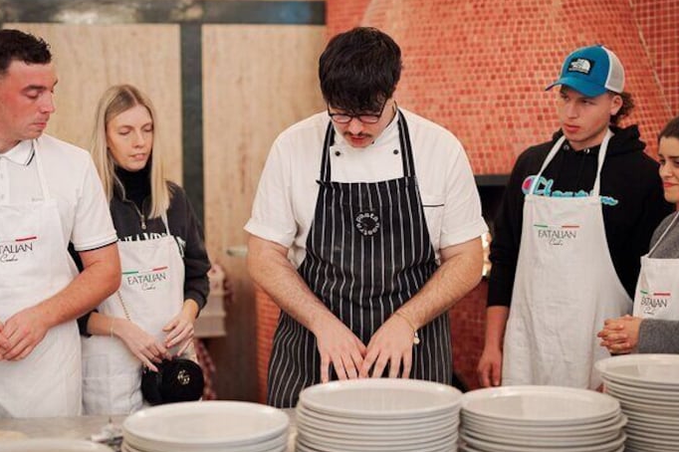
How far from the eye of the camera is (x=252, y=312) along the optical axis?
21.7 ft

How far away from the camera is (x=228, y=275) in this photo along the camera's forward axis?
6.53 meters

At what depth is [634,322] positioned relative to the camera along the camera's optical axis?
283 centimetres

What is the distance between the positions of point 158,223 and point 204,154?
311 centimetres

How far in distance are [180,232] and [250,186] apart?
10.0 feet

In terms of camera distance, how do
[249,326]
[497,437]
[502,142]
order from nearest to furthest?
[497,437], [502,142], [249,326]

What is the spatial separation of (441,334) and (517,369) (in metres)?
0.72

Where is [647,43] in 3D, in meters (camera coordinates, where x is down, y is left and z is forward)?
(-0.90, -1.52, 5.13)

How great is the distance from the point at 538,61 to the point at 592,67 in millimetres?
1623

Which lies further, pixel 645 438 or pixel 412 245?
pixel 412 245

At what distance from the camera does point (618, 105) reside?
11.4 ft

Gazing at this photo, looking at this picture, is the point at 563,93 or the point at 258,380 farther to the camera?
the point at 258,380

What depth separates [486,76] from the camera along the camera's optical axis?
5.05 m

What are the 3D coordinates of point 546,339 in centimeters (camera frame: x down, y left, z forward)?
(38, -69, 347)

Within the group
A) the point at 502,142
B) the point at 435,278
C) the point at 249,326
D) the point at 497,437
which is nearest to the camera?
the point at 497,437

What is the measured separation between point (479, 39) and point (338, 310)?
2631 millimetres

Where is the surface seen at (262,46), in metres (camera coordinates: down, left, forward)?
(-1.13, 0.48, 6.48)

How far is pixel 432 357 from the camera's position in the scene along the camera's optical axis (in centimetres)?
293

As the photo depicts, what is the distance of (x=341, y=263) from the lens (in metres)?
2.80

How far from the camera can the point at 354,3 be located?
242 inches

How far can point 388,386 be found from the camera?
219cm

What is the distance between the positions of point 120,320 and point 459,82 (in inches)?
96.5
